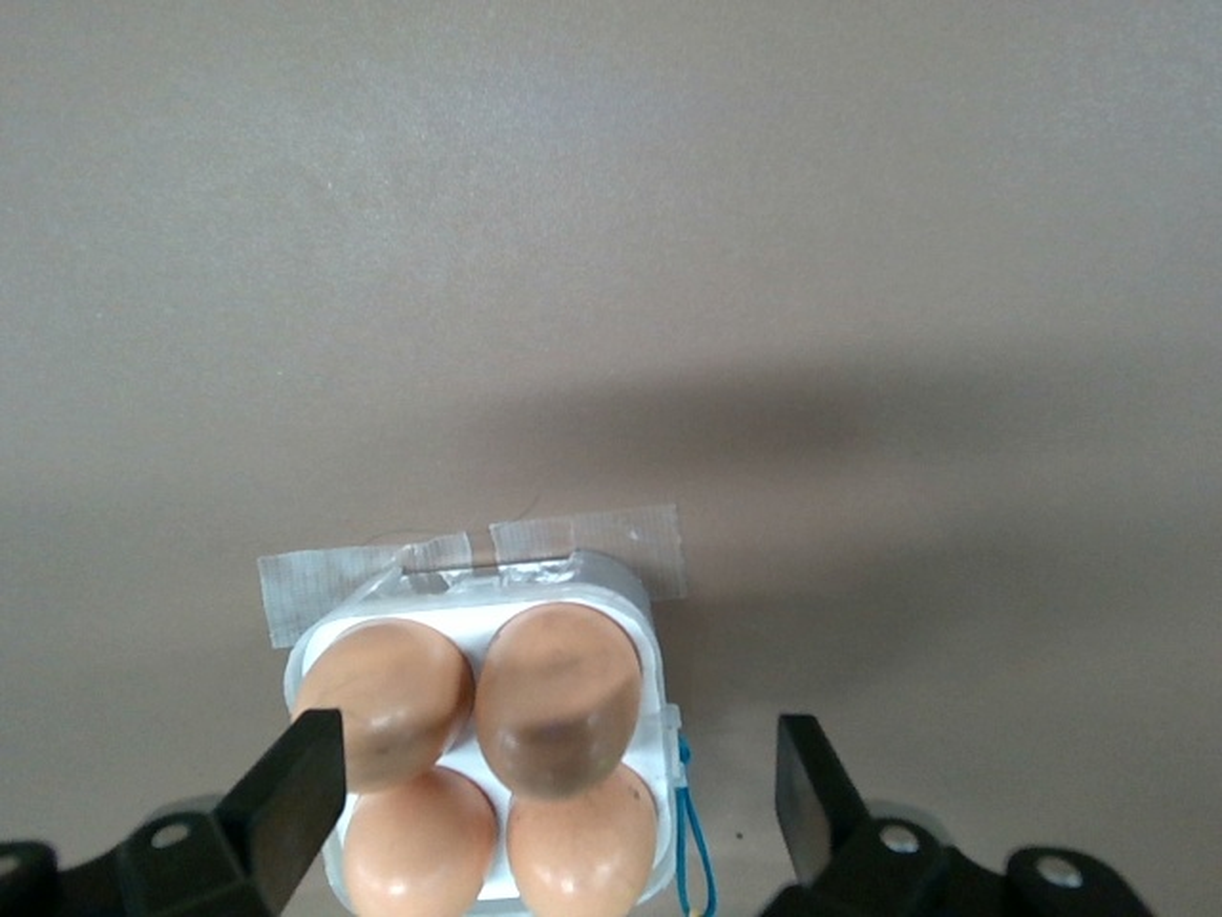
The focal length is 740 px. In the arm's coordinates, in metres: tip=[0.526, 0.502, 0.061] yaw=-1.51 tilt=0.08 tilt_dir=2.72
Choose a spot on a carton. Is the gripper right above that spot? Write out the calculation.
Carton: at (646, 614)
Spot straight below the gripper: (572, 694)
Gap right in the image ≈ 0.019 m
Gap up in the image ≈ 0.004 m
Image right, in the arm's axes = (cos(yaw), sin(yaw)) = (cos(-1.51), sin(-1.51)) = (0.061, -0.998)
Image up, in the arm's axes = (-sin(yaw), cos(yaw)) = (0.998, 0.061)
Move = gap right * image right + gap up * image up = 0.019 * (0.061, -0.998) + 0.004 * (0.998, 0.061) = (0.005, -0.019) m
New position = tip + move = (0.526, 0.502) + (0.005, -0.019) = (0.531, 0.483) m
Length of the move = sqrt(0.005^2 + (-0.019)^2) = 0.01965 m
Lined up (within 0.02 m)? 0.01965 < 0.02, so yes
